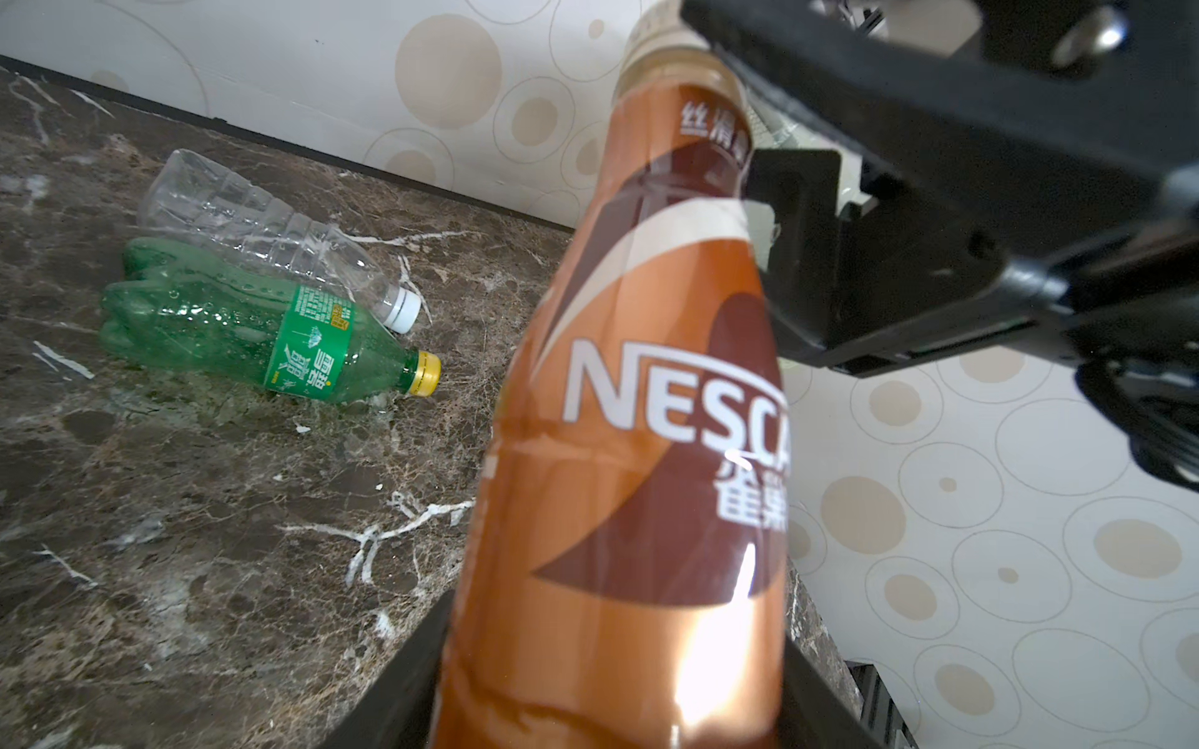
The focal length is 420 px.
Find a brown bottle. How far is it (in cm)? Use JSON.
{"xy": [614, 641], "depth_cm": 5.5}
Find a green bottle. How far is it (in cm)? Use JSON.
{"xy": [202, 316], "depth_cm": 21.0}
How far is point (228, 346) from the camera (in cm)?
21.7
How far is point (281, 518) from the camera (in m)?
0.233
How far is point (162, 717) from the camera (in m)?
0.174
